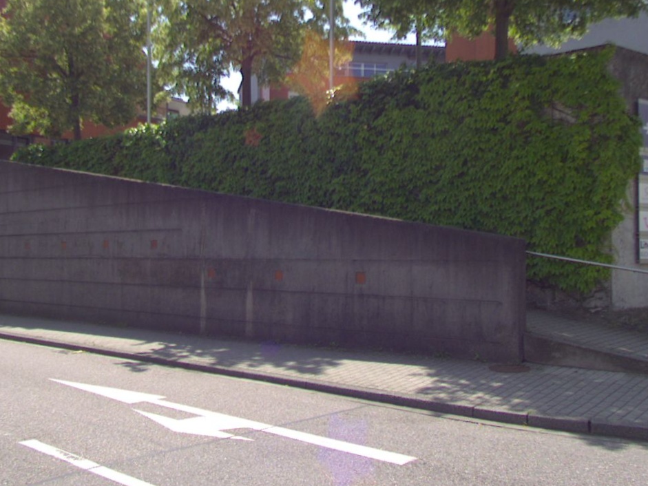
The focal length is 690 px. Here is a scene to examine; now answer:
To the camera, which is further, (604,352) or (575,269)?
(575,269)

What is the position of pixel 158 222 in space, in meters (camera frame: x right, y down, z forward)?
(-3.05, -0.37, 12.34)

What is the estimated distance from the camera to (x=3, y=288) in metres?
15.6

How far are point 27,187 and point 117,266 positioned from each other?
12.1 feet

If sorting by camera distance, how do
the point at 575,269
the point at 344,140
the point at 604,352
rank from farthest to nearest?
1. the point at 344,140
2. the point at 575,269
3. the point at 604,352

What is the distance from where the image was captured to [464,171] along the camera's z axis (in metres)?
11.2

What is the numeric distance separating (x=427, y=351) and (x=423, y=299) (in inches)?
25.4

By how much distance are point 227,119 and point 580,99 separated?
7.28 meters

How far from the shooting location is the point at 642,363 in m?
7.83

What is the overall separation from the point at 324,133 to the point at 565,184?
4416 millimetres

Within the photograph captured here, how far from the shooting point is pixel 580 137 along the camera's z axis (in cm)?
1013

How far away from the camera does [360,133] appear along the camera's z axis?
40.4 ft

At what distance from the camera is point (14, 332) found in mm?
13005

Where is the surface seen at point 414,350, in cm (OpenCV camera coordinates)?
(118, 137, 922)

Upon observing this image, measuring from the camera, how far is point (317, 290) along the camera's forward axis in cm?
1022

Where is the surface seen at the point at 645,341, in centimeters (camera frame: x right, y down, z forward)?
(405, 122, 921)

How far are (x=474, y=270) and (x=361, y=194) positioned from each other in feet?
13.2

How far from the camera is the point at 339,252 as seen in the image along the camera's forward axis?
999 cm

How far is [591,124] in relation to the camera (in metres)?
10.2

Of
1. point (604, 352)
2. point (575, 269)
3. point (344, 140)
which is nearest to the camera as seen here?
point (604, 352)

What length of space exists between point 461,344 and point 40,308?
9817 millimetres

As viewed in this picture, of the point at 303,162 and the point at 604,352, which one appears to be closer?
the point at 604,352

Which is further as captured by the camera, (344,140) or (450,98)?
(344,140)
